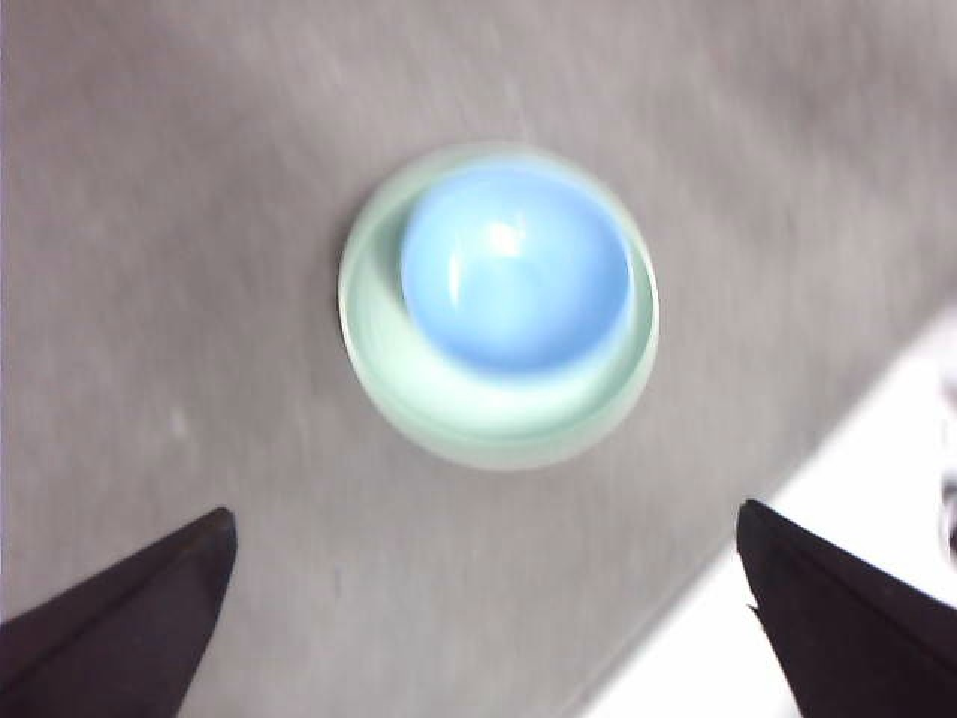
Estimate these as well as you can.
From the tips of the fingers, how far is it to the blue bowl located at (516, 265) in centimetres?
Answer: 33.2 centimetres
In which direction and by how much should the end effector translate sideways to align with the green plate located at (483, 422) in centimetres?
Answer: Left by 0.5 centimetres
What's the forward offset of the green plate from the fingertips along the tool axis in centimetres?
Answer: 27.6 centimetres
